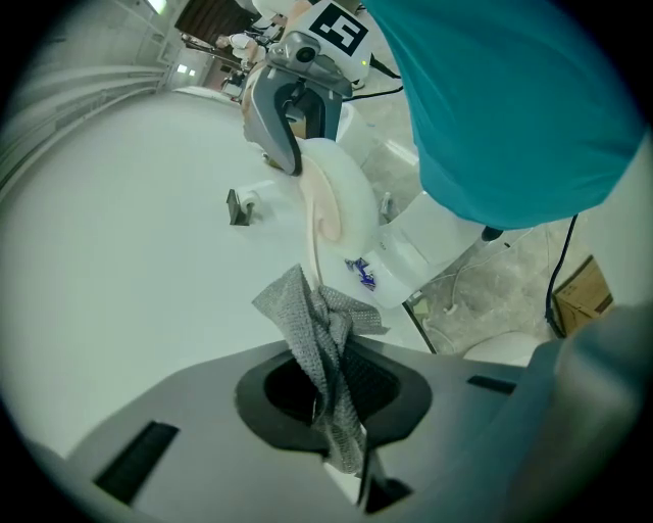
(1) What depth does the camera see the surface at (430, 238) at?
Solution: about 70.1 cm
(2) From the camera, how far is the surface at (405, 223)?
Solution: about 79.2 cm
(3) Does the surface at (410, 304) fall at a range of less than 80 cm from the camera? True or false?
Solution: false
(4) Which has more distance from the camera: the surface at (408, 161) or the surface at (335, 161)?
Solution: the surface at (408, 161)
